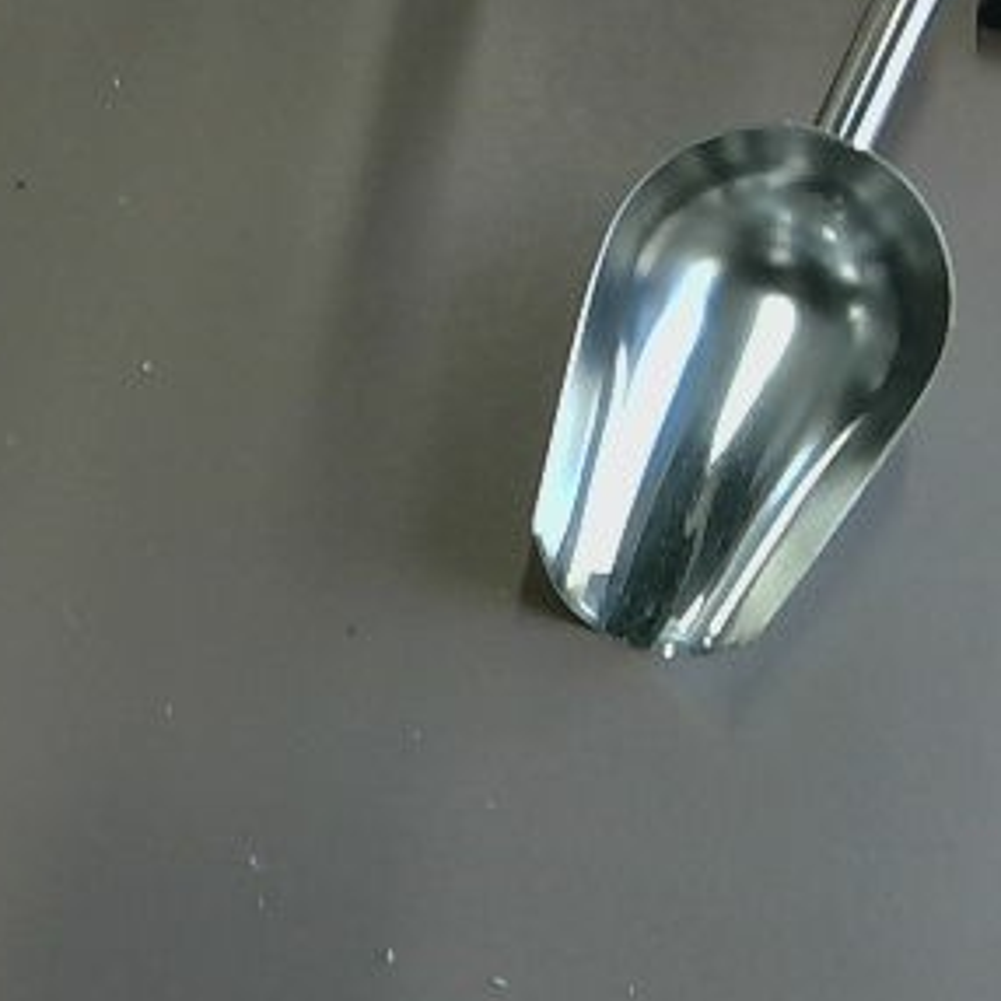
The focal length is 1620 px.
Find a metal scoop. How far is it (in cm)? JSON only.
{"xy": [771, 288], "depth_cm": 45.9}
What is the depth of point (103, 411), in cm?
46.5
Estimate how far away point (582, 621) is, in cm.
44.9
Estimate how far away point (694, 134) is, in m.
0.501
